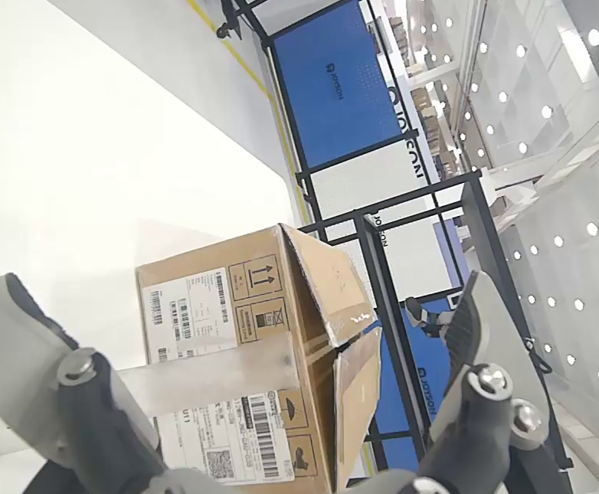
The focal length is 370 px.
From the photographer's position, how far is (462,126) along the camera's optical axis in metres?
5.605

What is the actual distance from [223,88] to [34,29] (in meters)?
2.345

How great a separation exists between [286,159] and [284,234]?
3.187m

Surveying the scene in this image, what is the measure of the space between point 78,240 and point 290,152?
10.900 feet

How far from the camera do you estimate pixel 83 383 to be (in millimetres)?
72

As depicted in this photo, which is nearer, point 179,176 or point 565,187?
point 179,176

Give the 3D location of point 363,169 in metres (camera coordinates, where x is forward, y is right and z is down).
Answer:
(3.359, 0.578, -0.698)

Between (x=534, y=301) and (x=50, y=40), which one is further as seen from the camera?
(x=534, y=301)

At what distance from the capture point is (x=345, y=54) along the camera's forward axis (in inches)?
137.55

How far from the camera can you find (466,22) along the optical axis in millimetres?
4654

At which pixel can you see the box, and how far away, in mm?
(313, 286), 296 mm

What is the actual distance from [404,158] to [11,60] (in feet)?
10.720

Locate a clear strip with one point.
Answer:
(222,370)

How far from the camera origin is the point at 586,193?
16.093 ft

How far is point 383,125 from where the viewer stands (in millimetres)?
3342

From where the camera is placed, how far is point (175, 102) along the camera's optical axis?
1.763 ft

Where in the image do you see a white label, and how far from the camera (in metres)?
[183,312], 0.320 metres

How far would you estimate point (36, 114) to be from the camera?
0.999ft

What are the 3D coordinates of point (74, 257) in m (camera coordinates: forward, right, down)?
(0.302, -0.190, 0.009)

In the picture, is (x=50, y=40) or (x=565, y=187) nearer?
(x=50, y=40)
